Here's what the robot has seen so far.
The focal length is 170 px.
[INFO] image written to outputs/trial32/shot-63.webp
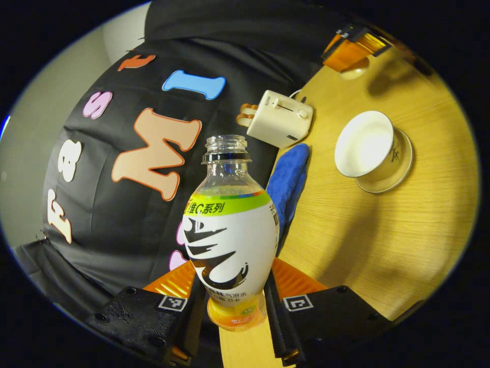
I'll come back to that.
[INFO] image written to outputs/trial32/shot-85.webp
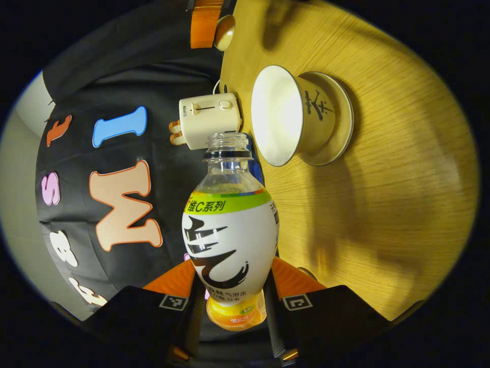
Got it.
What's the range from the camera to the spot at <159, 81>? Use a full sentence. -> The spot at <159, 81> has a depth from the camera of 572 mm.
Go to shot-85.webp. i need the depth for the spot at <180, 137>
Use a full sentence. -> From where the picture was taken, the spot at <180, 137> is about 504 mm away.
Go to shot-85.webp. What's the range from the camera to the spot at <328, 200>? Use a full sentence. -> The camera is separated from the spot at <328, 200> by 180 mm.
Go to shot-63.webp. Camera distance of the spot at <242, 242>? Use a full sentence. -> The spot at <242, 242> has a depth from the camera of 77 mm.
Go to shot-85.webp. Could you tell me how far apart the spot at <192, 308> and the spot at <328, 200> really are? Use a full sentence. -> The vector from the spot at <192, 308> to the spot at <328, 200> has a length of 185 mm.
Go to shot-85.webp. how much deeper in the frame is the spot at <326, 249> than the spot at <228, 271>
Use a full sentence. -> The depth gap between the spot at <228, 271> and the farther spot at <326, 249> is 112 mm.
